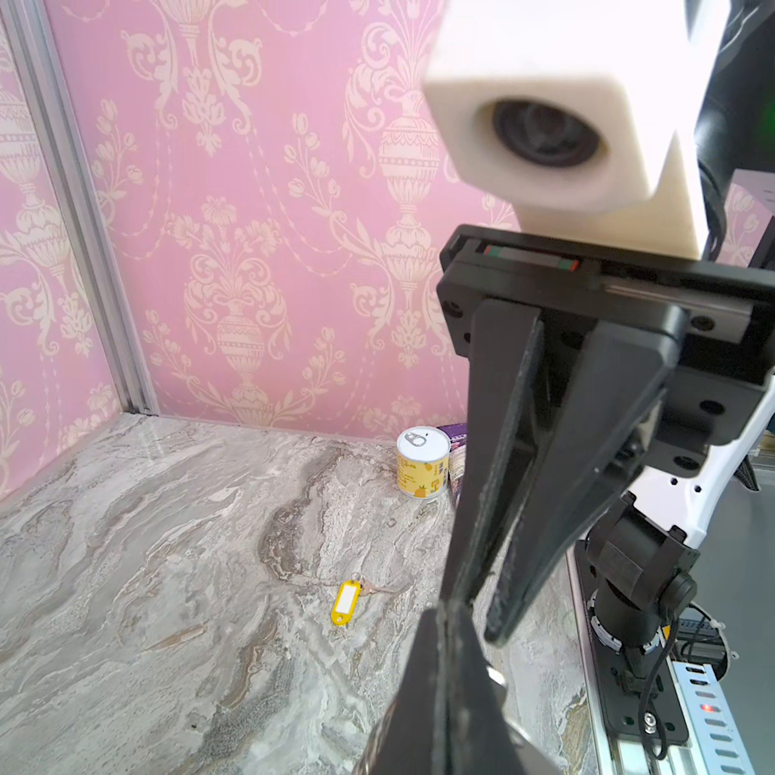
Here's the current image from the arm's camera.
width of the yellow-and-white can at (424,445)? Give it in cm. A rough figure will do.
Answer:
7 centimeters
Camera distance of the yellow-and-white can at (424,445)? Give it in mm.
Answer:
606 millimeters
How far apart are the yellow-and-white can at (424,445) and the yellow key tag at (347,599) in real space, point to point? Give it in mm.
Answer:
208 millimeters
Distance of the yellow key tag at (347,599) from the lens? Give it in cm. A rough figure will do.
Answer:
47 centimeters
